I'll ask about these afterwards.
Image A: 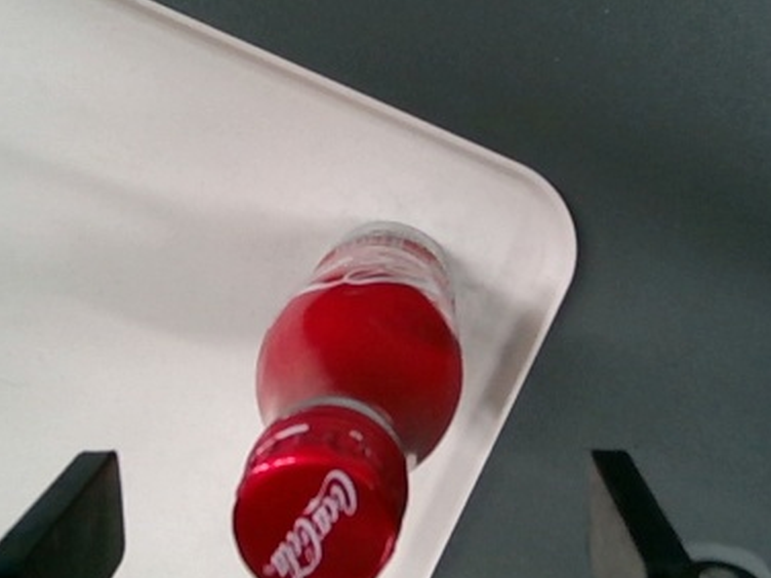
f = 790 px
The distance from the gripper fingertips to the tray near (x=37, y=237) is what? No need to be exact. Roughly 0.20m
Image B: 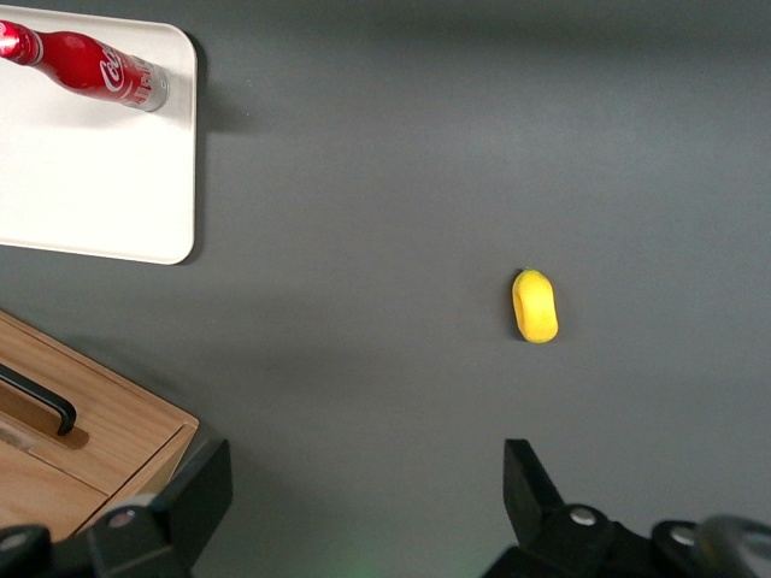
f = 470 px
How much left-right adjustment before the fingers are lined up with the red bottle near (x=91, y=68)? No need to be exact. Left: 0.26m
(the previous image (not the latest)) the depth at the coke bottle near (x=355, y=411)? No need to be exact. Roughly 0.14m
